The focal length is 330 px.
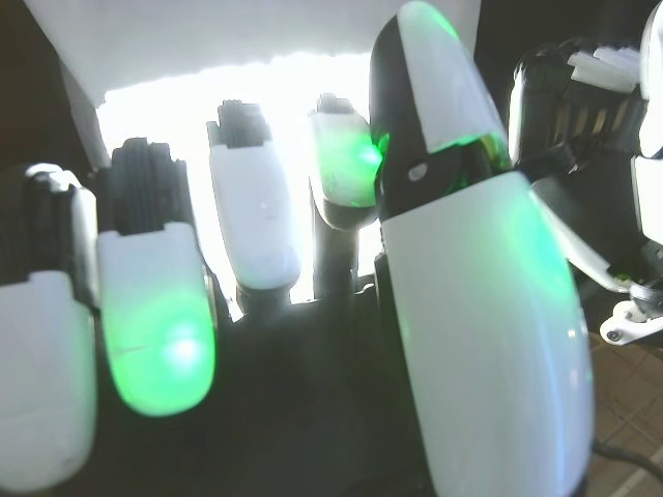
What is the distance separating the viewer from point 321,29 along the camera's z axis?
1.300ft

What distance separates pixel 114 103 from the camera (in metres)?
0.356

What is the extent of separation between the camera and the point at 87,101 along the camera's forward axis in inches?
13.57

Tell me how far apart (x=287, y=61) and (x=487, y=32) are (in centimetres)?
35.0

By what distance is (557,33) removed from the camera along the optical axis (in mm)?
559

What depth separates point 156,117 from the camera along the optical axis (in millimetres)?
380

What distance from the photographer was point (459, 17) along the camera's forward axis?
47.3 cm

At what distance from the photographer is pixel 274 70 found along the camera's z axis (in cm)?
40.3

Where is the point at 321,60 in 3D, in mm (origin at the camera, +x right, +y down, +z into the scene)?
(-16, -267, 422)

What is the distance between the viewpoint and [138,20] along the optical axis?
32.1 cm

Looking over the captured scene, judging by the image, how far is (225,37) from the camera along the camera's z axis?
35.8 cm

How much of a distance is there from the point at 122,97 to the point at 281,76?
186mm

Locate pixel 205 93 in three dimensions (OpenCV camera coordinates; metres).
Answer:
(-0.153, -0.206, 0.386)

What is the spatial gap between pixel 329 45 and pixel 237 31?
0.118 m

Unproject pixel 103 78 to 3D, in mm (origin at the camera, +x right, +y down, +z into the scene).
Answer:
(-247, -201, 337)
